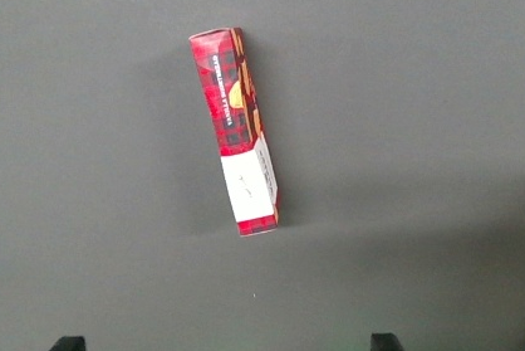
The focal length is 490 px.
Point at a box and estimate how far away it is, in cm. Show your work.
Location: (235, 131)
Edges: (213, 31), (262, 231)
Apparent size = √((262 - 213)² + (231 - 31)²) = 206 px
Physical size ≈ 21.0 cm
Distance = focal length × physical size / apparent size = 490 × 21.0 / 206 = 50.0 cm
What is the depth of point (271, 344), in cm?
68.1
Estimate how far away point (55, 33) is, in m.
0.57
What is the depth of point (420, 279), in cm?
64.2
